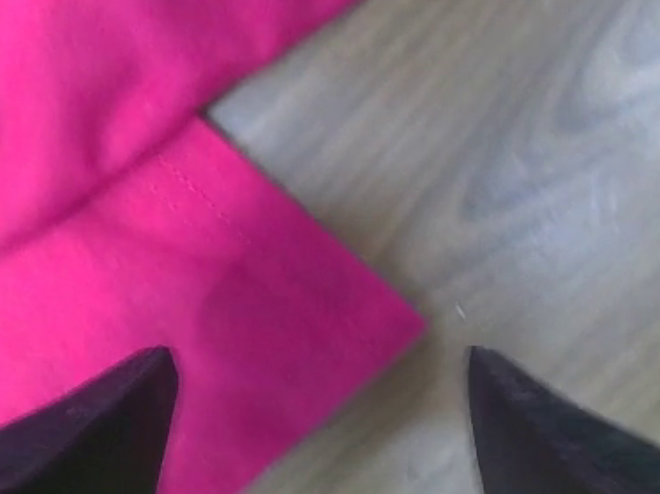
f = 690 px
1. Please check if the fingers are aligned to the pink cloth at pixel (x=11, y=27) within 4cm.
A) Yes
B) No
B)
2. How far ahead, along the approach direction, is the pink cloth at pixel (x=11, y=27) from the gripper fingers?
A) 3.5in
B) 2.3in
B)
